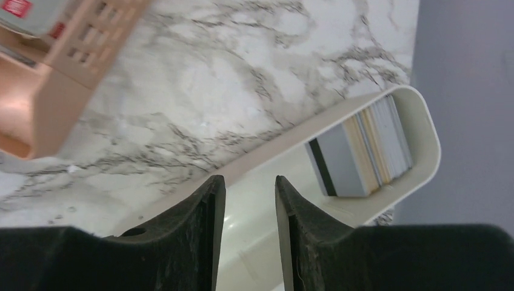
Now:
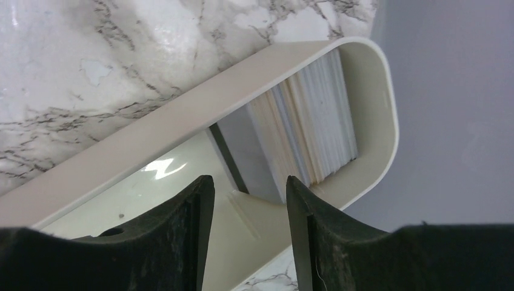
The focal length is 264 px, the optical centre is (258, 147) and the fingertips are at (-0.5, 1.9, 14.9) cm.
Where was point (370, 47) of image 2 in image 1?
[412, 90]
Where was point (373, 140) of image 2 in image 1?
[422, 153]
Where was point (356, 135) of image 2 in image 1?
[410, 150]
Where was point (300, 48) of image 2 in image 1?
[366, 96]
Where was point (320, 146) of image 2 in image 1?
[387, 156]
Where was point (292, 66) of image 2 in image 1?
[364, 103]
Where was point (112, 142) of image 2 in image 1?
[252, 154]
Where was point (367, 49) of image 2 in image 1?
[410, 92]
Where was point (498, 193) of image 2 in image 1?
out of view
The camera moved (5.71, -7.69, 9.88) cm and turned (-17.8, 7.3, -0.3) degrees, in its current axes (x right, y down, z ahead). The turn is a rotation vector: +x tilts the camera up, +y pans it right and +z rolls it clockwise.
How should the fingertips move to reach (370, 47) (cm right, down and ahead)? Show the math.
Same point in image 1: (412, 90)
Lens distortion: small
Without the rotation = (412, 90) rotated by (17.8, -7.3, 0.3) degrees = (386, 3)
Shift in y = 3 - 47 = -44 px
Pixels from centre = 3 - 147 = -144 px
Depth = (focal length * move down - pixels from centre * move ahead) / shift = (264 * (-7.69) - (-144) * 9.88) / (-44) = (-2030.16 - (-1422.72)) / (-44) = -607.44 / (-44) = 13.8 cm
Right of the camera = (x - centre x) * depth / focal length = (370 - 258) * 13.8 / 264 = 5.9 cm
Down from the camera = (y - centre y) * depth / focal length = (47 - 147) * 13.8 / 264 = -5.2 cm
Offset = (right, down, depth) - fingertips = (5.9, -5.2, 13.8) - (-0.5, 1.9, 14.9) = (6.4, -7.1, -1.1) cm
Would the fingertips close on that exact spot? no
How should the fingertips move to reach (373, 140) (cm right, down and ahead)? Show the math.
Same point in image 1: (422, 153)
Lens distortion: small
Without the rotation = (422, 153) rotated by (17.8, -7.3, 0.3) degrees = (384, 72)
Shift in y = 72 - 140 = -68 px
Pixels from centre = 72 - 147 = -75 px
Depth = (focal length * move down - pixels from centre * move ahead) / shift = (264 * (-7.69) - (-75) * 9.88) / (-68) = (-2030.16 - (-741)) / (-68) = -1289.16 / (-68) = 19.0 cm
Right of the camera = (x - centre x) * depth / focal length = (373 - 258) * 19.0 / 264 = 8.3 cm
Down from the camera = (y - centre y) * depth / focal length = (140 - 147) * 19.0 / 264 = -0.5 cm
Offset = (right, down, depth) - fingertips = (8.3, -0.5, 19.0) - (-0.5, 1.9, 14.9) = (8.8, -2.4, 4.1) cm
Would the fingertips close on that exact spot? no
